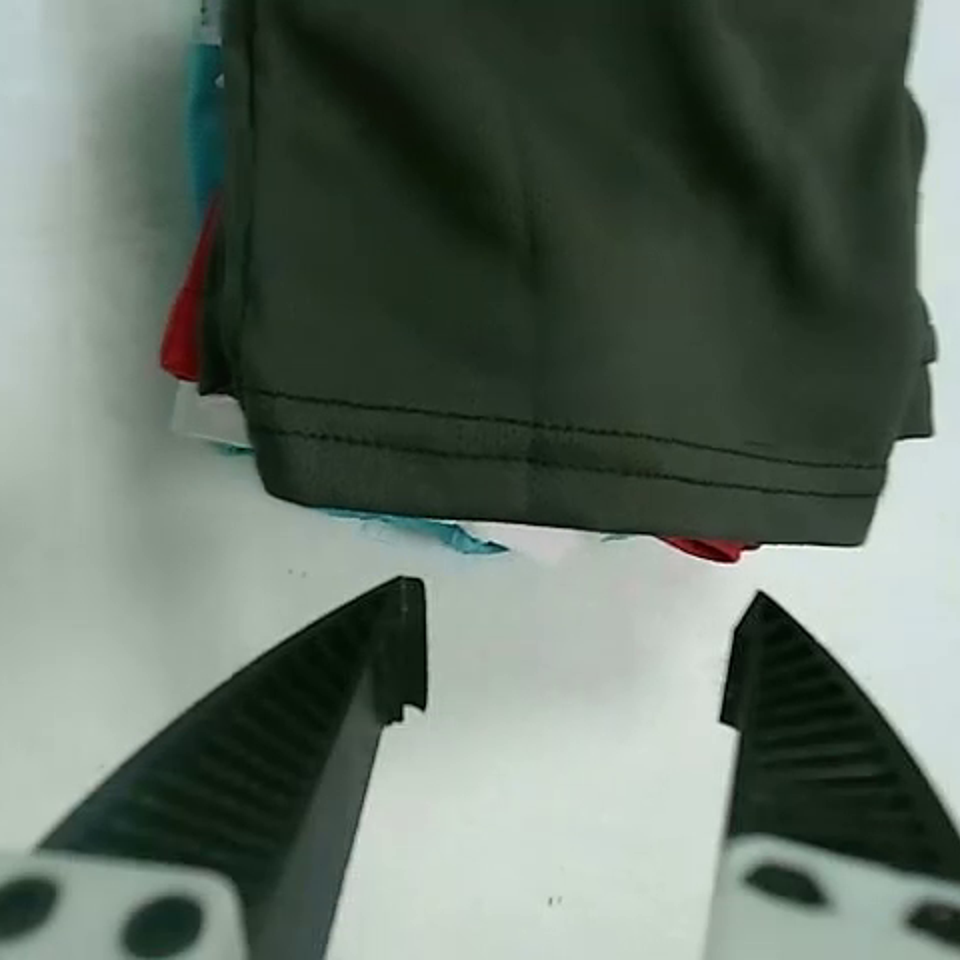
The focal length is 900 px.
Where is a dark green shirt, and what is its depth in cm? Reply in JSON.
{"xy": [577, 221], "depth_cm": 15.6}
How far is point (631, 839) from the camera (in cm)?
24.6
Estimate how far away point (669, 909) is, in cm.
24.7
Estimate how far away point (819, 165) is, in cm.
18.6
